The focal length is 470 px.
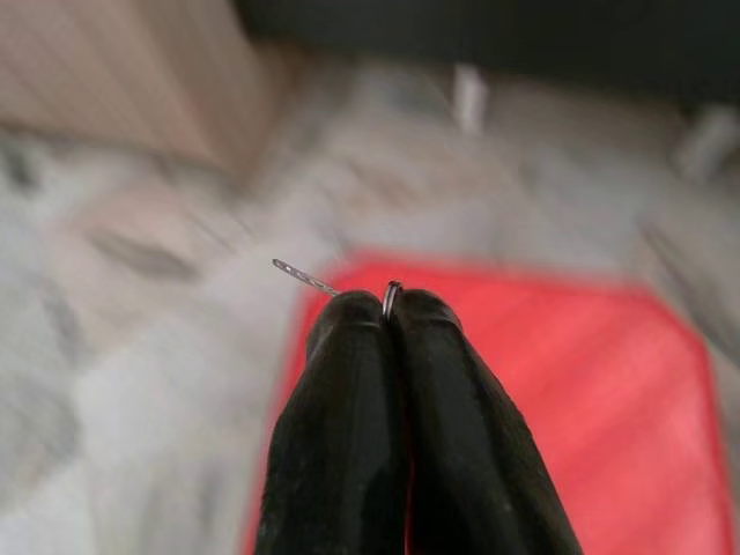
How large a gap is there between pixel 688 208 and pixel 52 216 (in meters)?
1.17

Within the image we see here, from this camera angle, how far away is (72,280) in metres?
0.84

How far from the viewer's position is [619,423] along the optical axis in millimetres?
260

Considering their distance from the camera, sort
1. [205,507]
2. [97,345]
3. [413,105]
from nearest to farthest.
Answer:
[205,507]
[97,345]
[413,105]

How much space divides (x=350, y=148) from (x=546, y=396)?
2.293ft

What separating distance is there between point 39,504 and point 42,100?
0.65m

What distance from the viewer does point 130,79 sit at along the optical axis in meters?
0.66

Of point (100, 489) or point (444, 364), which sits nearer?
point (444, 364)

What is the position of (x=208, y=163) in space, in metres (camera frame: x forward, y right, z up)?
(0.806, -0.277, 0.188)

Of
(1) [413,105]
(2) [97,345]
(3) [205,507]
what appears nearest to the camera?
(3) [205,507]

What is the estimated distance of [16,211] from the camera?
90.3 centimetres

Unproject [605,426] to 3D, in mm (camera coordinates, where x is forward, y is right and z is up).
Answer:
(260, 133, -86)

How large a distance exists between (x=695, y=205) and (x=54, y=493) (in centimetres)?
113.7

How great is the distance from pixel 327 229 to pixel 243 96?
0.855 ft

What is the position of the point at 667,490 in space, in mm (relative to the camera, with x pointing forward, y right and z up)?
(245, 158, -115)

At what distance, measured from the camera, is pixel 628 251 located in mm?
792

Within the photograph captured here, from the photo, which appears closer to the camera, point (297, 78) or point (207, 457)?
point (207, 457)

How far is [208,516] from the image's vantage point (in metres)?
0.65

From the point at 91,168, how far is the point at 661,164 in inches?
42.86

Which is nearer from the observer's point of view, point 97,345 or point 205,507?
point 205,507

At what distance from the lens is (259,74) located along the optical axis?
0.80 meters

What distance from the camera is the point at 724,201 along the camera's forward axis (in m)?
0.82

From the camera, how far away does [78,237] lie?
2.848ft
